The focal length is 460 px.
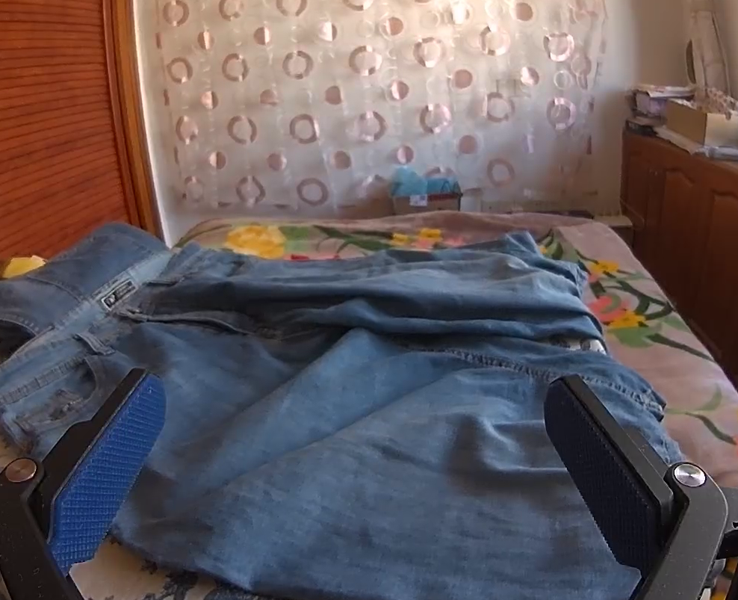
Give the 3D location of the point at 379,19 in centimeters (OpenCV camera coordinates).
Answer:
(5.9, -127.7, 183.9)

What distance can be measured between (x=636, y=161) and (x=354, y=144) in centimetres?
137.5

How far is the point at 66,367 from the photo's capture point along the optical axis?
1.224 ft

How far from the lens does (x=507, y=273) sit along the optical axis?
0.454 m

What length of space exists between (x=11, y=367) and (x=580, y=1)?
2.372 metres

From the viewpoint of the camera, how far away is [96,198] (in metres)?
1.182

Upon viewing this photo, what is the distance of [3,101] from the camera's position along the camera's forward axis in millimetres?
762

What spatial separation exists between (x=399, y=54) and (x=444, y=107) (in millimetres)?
326

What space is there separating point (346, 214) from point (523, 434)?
2062 mm

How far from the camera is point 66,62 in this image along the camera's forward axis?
0.956 meters

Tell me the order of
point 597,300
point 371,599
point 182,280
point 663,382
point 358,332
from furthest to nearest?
point 597,300, point 663,382, point 182,280, point 358,332, point 371,599

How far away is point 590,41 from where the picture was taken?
174.1cm

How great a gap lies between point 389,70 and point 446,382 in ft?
6.412

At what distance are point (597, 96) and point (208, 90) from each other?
76.36 inches

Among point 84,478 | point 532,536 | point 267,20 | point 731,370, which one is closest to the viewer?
point 84,478

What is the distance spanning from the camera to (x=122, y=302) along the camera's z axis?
477 millimetres

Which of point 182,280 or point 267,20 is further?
point 267,20

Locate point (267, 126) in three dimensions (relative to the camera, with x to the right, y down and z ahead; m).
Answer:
(-0.498, -0.843, 2.113)

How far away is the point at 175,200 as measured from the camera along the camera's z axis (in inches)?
92.41

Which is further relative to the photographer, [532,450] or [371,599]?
[532,450]

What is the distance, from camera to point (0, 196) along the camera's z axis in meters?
0.804

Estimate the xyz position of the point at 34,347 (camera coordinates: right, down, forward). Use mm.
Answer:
(-323, 57, 364)

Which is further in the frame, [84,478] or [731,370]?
[731,370]
